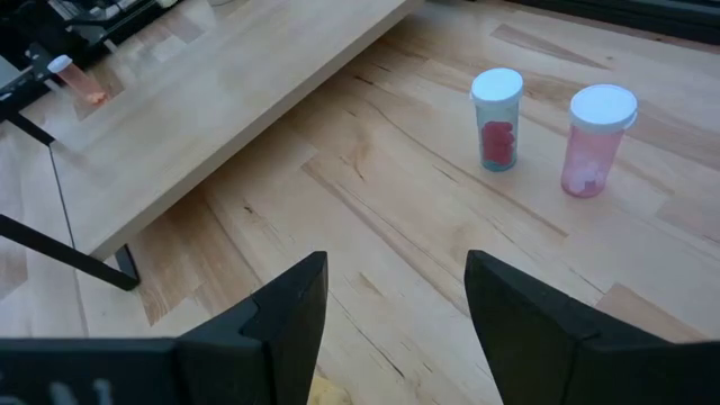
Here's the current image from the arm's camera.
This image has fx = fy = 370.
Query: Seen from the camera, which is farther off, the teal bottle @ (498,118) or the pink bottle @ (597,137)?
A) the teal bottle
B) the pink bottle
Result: A
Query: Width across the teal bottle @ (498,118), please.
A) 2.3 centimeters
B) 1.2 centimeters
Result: A
